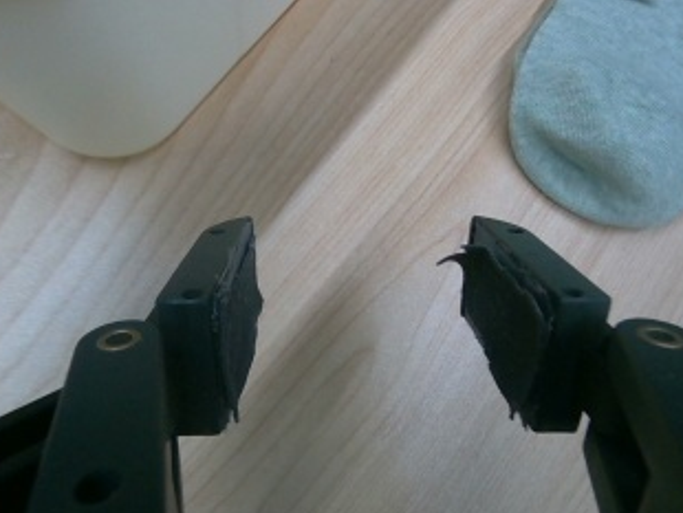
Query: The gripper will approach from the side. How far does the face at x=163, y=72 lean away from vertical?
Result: approximately 5°
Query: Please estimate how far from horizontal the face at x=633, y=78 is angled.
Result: approximately 22°
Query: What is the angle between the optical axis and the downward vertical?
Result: approximately 13°
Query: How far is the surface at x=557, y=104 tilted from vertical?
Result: approximately 55°
